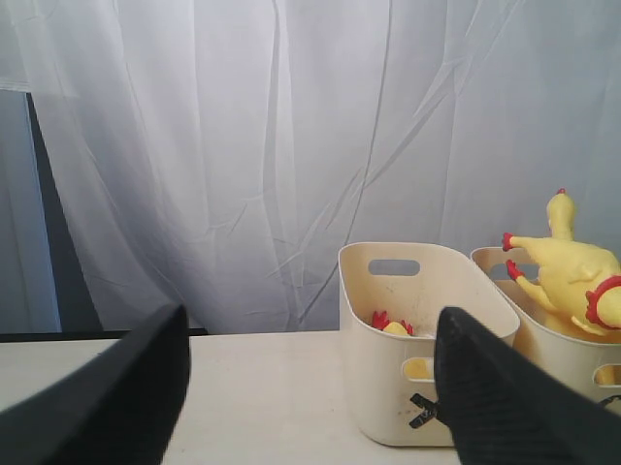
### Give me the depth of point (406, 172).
Approx. 80.9 centimetres

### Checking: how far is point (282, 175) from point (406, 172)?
Approx. 20.8 centimetres

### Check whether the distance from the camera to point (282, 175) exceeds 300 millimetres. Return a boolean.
True

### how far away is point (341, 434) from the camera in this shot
Approx. 53.8 centimetres

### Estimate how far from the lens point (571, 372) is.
Approx. 47.6 centimetres

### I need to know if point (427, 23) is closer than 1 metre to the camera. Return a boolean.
True

